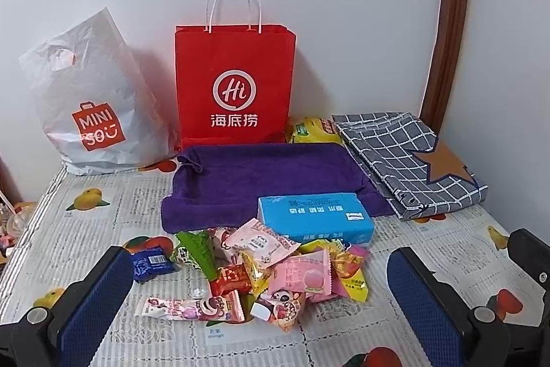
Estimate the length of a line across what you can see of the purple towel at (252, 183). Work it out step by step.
Real span ≈ 34.8 cm
Endpoints: (171, 191), (366, 174)
Span in the image = sqrt((366 - 171)^2 + (191 - 174)^2) = 196 px
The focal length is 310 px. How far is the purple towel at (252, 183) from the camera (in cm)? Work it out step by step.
Depth = focal length * real span / span in the image = 310 * 34.8 / 196 = 55.0 cm
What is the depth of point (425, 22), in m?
0.682
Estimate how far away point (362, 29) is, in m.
0.670
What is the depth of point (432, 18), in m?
0.677
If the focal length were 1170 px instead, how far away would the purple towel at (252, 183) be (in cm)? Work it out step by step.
Depth = focal length * real span / span in the image = 1170 * 34.8 / 196 = 207.7 cm
